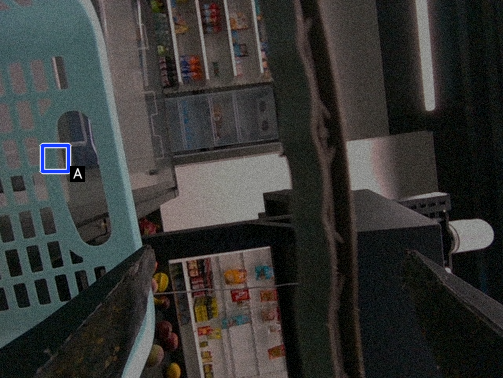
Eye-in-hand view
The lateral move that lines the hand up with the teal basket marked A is 6.3 inches to the left.
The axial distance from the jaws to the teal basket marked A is 5.7 inches.
